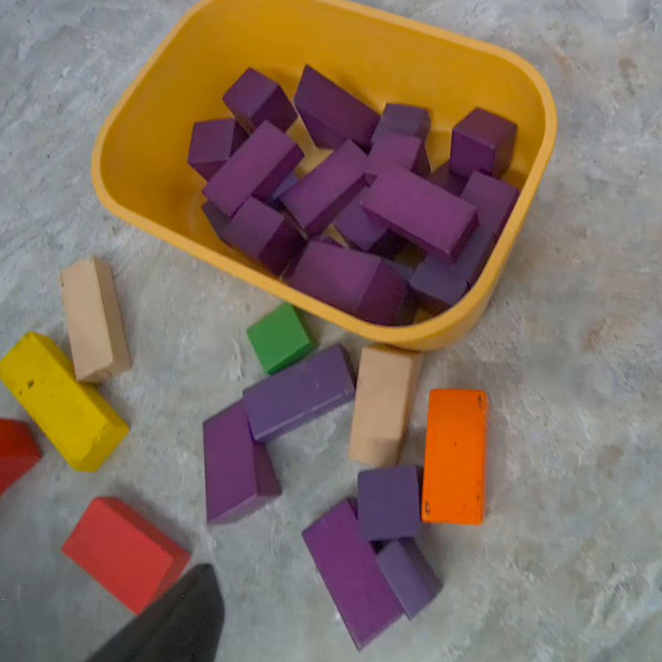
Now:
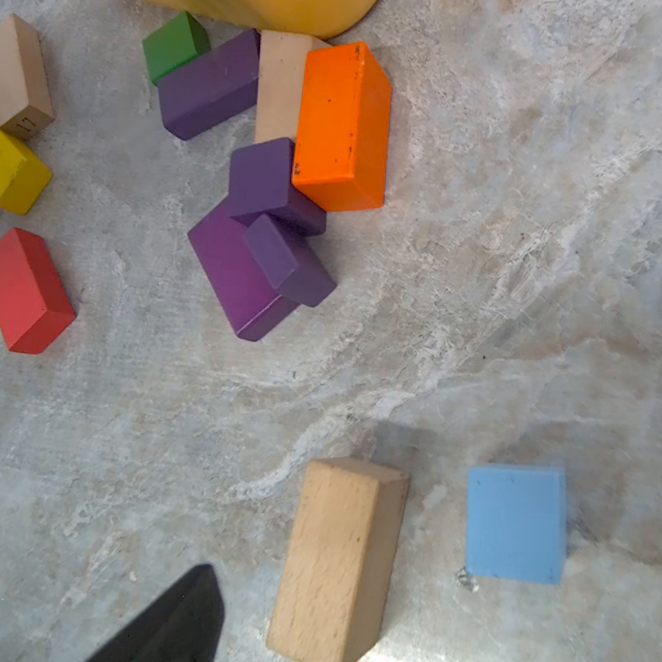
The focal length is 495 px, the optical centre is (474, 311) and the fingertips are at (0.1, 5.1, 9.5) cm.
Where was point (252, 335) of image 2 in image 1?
[366, 642]
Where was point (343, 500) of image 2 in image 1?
out of view
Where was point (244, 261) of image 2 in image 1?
[372, 579]
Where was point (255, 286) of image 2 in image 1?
[382, 602]
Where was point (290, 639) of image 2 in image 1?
out of view
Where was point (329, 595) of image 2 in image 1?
out of view
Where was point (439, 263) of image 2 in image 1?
[540, 584]
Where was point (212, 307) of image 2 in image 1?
[315, 603]
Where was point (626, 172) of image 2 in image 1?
out of view
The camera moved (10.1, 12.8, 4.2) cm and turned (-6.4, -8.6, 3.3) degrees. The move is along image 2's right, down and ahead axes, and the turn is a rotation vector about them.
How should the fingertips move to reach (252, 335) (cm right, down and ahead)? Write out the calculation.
In image 1: (366, 642)
Lens distortion: small, but non-square pixels can throw off triangulation
Depth by eye ≈ 24.4 cm
Right of the camera = (x - centre x) * depth / focal length = (252 - 474) * 24.4 / 495 = -10.9 cm
Down from the camera = (y - centre y) * depth / focal length = (335 - 311) * 24.4 / 495 = 1.2 cm
From the fingertips = (right, down, depth) - fingertips = (-10.9, 1.2, 24.4) - (0.1, 5.1, 9.5) = (-11.0, -3.9, 14.9) cm
Between the fingers? no
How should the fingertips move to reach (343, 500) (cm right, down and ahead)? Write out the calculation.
In image 1: out of view, so can't triangulate
Depth by eye ≈ 19.3 cm
Right of the camera ≈ -5.1 cm
Down from the camera ≈ 6.9 cm
From the fingertips = (right, down, depth) - fingertips = (-5.1, 6.9, 19.3) - (0.1, 5.1, 9.5) = (-5.2, 1.8, 9.8) cm
Between the fingers? no
